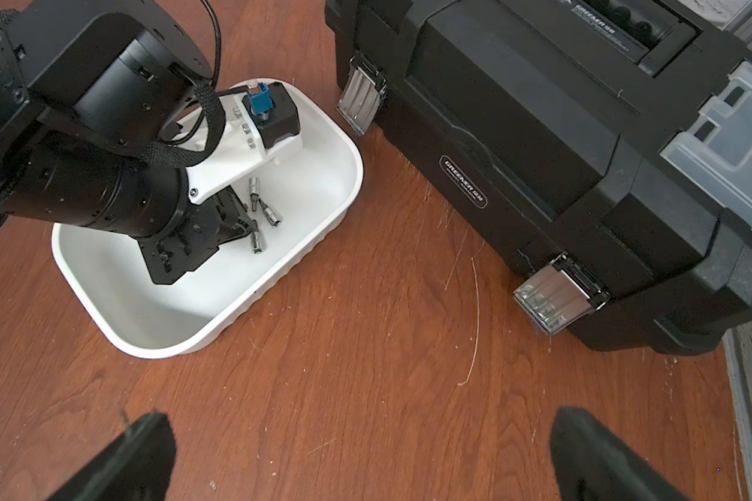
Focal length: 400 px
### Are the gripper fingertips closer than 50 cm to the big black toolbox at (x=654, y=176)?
Yes.

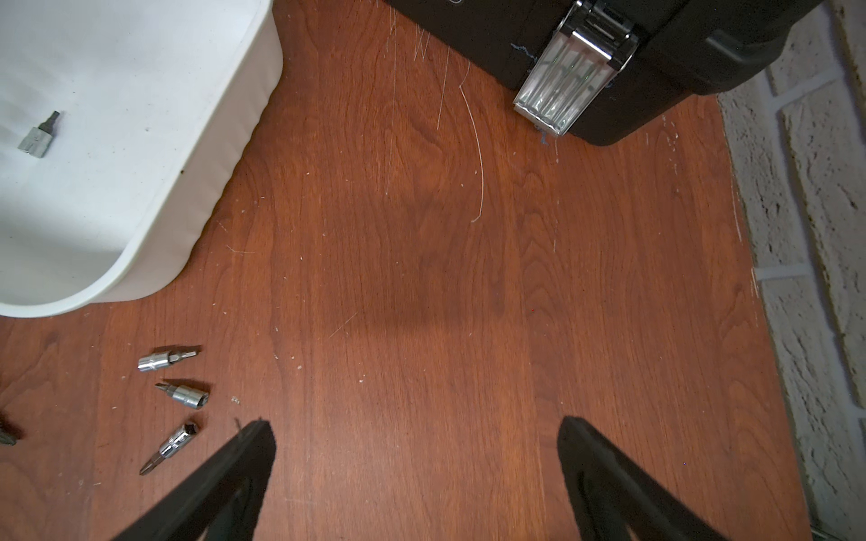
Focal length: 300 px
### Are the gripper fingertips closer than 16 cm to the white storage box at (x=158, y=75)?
No.

